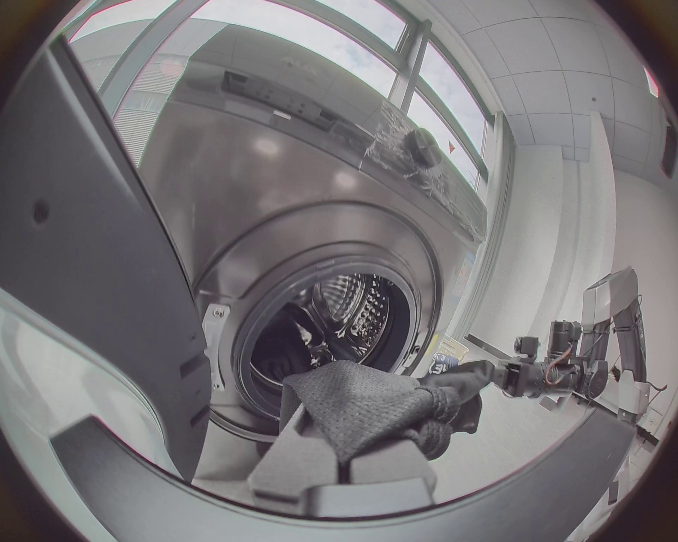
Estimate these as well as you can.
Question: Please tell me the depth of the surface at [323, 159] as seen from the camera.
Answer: About 0.170 metres.

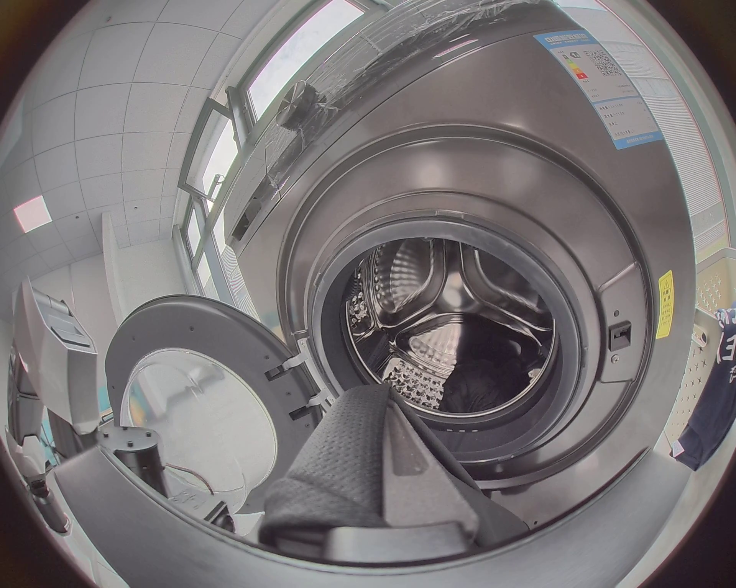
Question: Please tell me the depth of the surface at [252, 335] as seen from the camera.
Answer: About 0.269 metres.

